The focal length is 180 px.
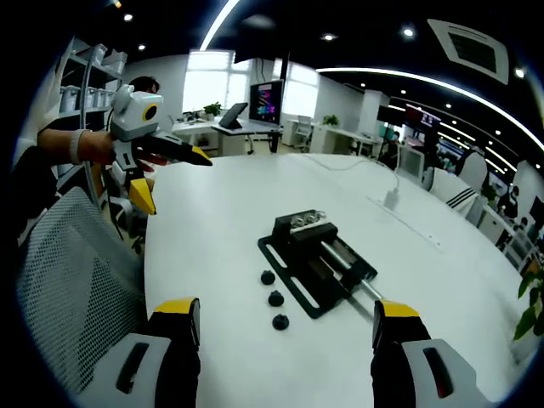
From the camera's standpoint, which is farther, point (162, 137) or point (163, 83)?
point (163, 83)

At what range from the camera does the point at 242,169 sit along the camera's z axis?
564 mm

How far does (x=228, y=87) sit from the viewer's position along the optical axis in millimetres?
3408

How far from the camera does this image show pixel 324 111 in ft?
15.281

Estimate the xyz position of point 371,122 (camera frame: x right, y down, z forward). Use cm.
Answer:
(279.0, -286.5, 449.5)

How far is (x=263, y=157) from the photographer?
0.709 meters

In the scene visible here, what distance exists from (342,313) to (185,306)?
0.605 feet

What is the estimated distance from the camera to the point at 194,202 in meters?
0.362

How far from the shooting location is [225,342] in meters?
0.146

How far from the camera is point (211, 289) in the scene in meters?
0.200

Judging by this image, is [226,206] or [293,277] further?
[226,206]

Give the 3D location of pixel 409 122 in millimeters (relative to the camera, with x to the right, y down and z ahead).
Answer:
(2006, -1460, 2010)

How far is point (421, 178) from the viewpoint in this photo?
158.6 centimetres

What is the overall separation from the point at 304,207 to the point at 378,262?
0.650 ft

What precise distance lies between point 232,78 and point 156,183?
4423mm

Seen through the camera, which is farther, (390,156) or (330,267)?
(390,156)

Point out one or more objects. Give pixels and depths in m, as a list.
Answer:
- black vise (314, 252): 0.247 m

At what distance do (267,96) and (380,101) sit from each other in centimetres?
541.6
